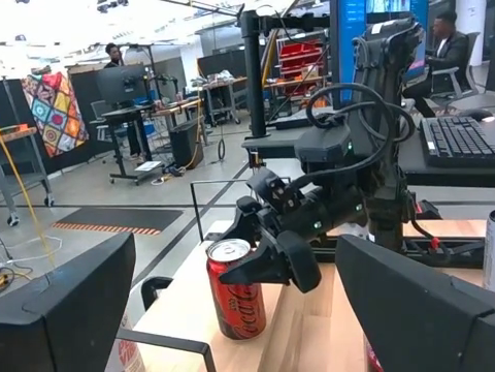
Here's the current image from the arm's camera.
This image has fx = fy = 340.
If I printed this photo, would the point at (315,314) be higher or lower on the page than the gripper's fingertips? lower
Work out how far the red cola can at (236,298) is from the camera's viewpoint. about 42.2 cm
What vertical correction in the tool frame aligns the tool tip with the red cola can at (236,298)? down by 21.8 cm
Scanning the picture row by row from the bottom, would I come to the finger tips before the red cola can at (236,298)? no
